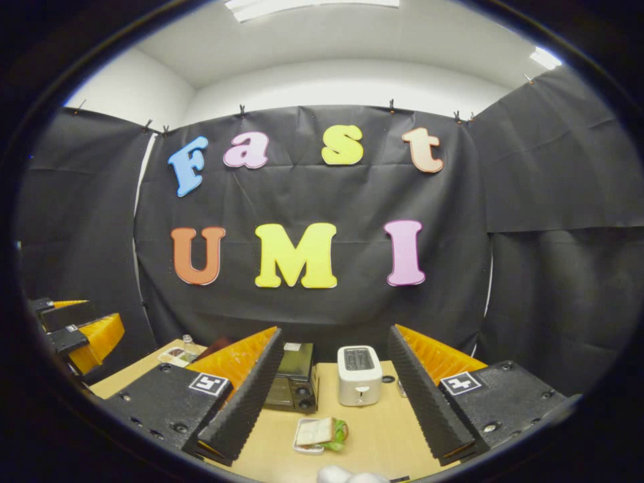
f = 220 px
(1) How far is point (451,251) from where the picture was taken (centimetres)?
Solution: Approx. 81.7 cm.
(2) Pick the nearer of point (355,149) and point (508,224).
Solution: Point (508,224).
(3) i need the depth for point (396,316)
Use centimetres.
Solution: Approx. 81.1 cm.
(4) What is the depth value of point (482,263) (centimetres)?
Solution: Approx. 76.8 cm.
(5) Q: distance between point (451,251) and point (355,149) (centimetres)?
Solution: Approx. 68.4 cm.
